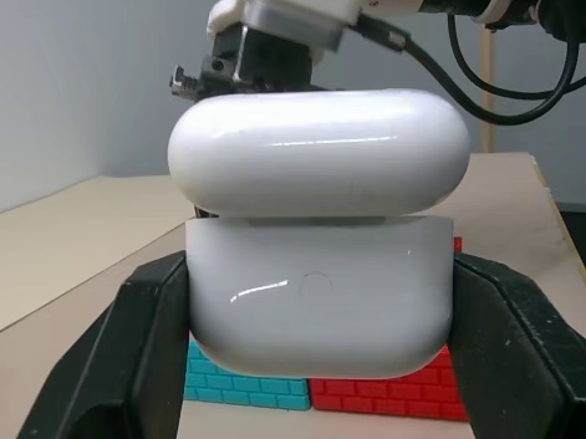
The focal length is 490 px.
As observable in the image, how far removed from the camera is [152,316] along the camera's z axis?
7.1cm

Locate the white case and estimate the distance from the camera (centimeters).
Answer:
(319, 284), 8.7 centimeters

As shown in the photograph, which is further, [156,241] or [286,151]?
[156,241]

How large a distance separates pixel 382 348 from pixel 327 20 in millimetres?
186

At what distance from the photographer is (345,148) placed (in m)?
0.08

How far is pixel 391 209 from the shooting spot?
3.25 inches

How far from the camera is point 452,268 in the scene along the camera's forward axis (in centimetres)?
8.9

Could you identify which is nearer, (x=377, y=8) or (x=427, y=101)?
(x=427, y=101)

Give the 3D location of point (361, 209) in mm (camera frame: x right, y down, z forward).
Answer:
(11, -2, 83)

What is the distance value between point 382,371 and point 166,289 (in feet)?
0.13

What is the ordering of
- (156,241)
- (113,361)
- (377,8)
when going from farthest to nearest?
(156,241), (377,8), (113,361)

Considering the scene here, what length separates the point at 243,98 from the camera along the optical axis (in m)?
0.08

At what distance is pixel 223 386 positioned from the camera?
8.97 inches

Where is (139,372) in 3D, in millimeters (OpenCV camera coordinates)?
(-20, 20, 62)

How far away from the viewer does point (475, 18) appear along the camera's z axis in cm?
33.5

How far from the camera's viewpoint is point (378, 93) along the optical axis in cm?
8.2

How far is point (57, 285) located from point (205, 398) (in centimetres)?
25.0

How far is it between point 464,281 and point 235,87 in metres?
0.18
